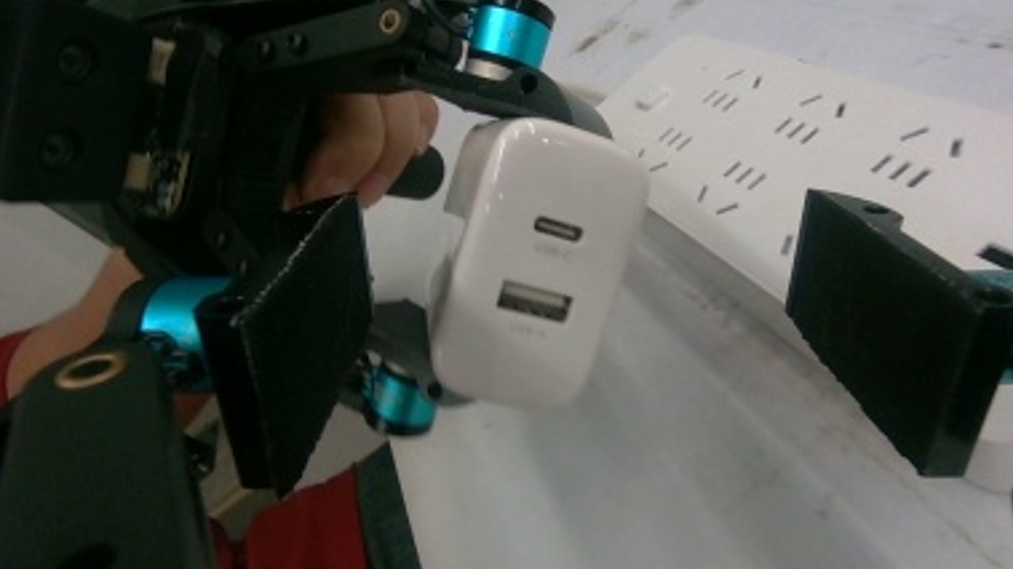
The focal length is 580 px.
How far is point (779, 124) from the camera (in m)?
0.216
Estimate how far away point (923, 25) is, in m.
0.250
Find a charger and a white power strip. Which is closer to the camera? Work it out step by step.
Charger: pixel (543, 271), depth ≈ 13.1 cm
White power strip: pixel (835, 140), depth ≈ 19.7 cm
Compare the depths: 13.1 < 19.7
Answer: charger
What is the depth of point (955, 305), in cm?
7.4
